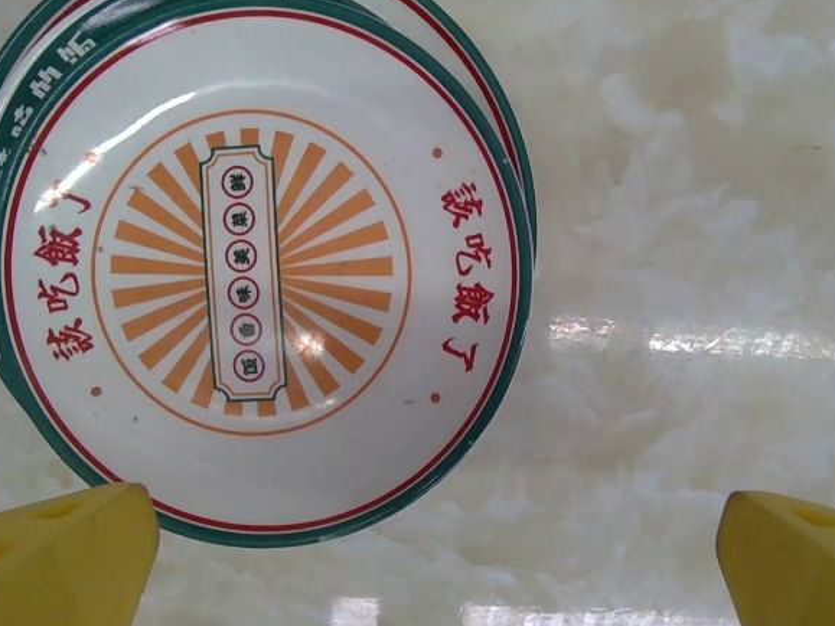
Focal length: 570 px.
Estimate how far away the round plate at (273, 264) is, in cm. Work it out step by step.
Real size: about 17.8 cm
Opposite edges: (34, 128), (494, 411)
Size in the image = sqrt((494 - 34)^2 + (411 - 128)^2) = 540 px
Depth = focal length * real size / size in the image = 570 * 17.8 / 540 = 18.8 cm
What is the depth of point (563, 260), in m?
0.22
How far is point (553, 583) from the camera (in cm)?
23.2
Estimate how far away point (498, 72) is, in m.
0.21
